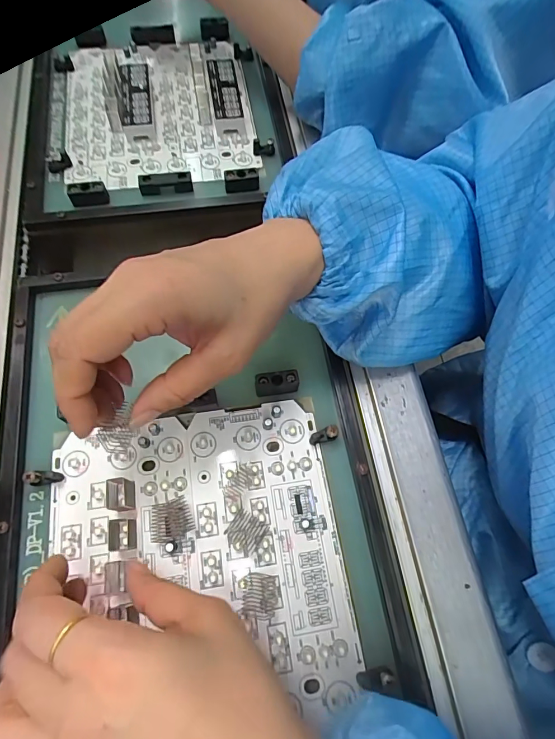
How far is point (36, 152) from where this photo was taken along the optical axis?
37.7 centimetres

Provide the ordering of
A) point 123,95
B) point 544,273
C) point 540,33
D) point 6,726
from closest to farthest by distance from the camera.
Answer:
point 6,726 < point 544,273 < point 540,33 < point 123,95

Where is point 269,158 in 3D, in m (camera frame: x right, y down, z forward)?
(-0.007, -0.200, 0.394)

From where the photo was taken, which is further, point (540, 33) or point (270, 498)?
point (540, 33)

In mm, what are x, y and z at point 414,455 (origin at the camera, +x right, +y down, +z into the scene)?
(91, 57, 277)

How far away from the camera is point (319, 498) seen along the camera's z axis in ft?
0.892

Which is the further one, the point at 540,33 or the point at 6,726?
the point at 540,33

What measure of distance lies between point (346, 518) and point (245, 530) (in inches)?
2.52

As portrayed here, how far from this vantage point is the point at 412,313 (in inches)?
10.85

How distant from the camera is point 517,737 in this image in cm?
21.9

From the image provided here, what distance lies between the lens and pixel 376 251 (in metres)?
0.235

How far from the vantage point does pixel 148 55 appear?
0.442 metres

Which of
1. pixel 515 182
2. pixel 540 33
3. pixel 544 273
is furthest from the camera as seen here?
pixel 540 33

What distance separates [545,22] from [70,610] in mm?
470

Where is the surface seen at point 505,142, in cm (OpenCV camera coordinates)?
(14.2, -14.1, 25.8)

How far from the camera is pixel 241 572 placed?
0.253 metres

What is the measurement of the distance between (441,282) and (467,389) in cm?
17.2

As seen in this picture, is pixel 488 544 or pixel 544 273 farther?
pixel 488 544

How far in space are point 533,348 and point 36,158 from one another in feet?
1.395

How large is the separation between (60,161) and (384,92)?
0.283 metres

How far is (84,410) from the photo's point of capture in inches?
7.35

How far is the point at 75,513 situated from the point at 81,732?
0.134m

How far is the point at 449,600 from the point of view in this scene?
0.244m
